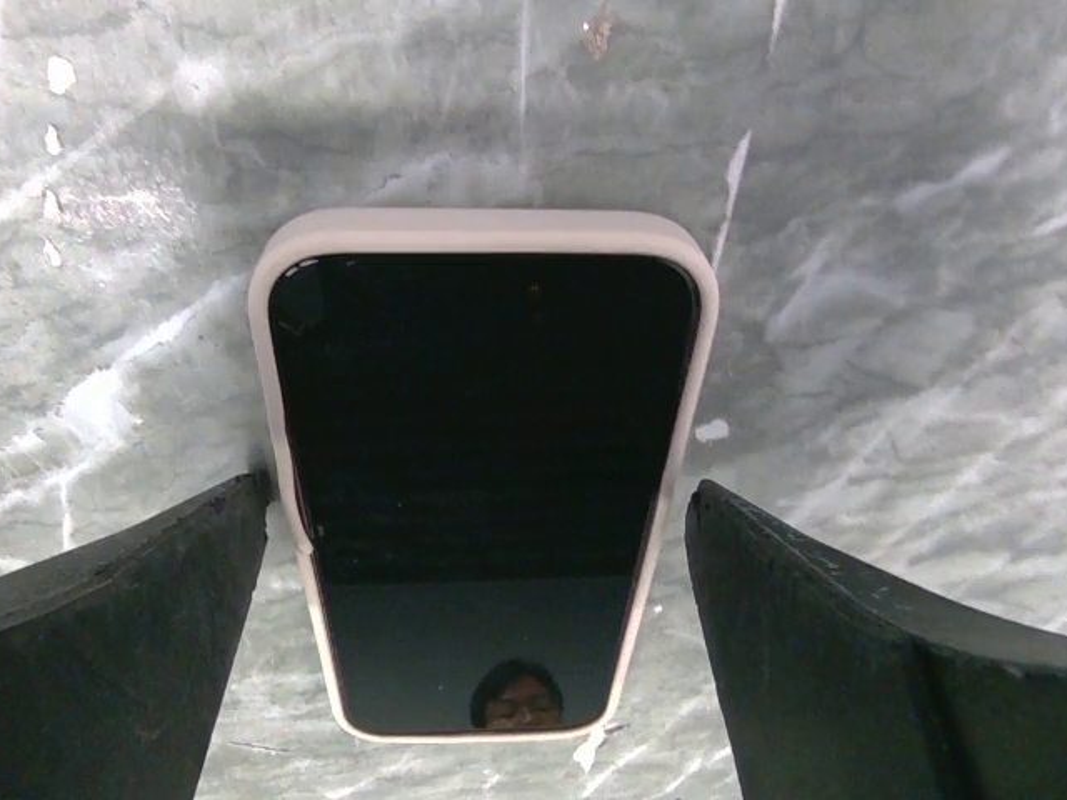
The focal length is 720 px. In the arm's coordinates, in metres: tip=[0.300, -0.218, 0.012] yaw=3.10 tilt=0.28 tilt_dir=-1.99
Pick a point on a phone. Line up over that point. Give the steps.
Phone: pixel (482, 340)
Going straight down, the gripper lands at: (473, 488)
Gap right in the image ≈ 0.001 m
Gap up in the image ≈ 0.040 m
Image right, in the arm's axes = (cos(yaw), sin(yaw)) = (cos(3.10), sin(3.10)) = (-0.999, 0.042)
Image up, in the arm's axes = (-sin(yaw), cos(yaw)) = (-0.042, -0.999)
Move = gap right * image right + gap up * image up = 0.001 * (-0.999, 0.042) + 0.040 * (-0.042, -0.999) = (-0.003, -0.040) m
New position = tip + move = (0.300, -0.218) + (-0.003, -0.040) = (0.297, -0.258) m
Length of the move = sqrt((-0.003)^2 + (-0.040)^2) = 0.040 m
Lined up before moving (within 0.02 m)? 0.040 >= 0.02, so no
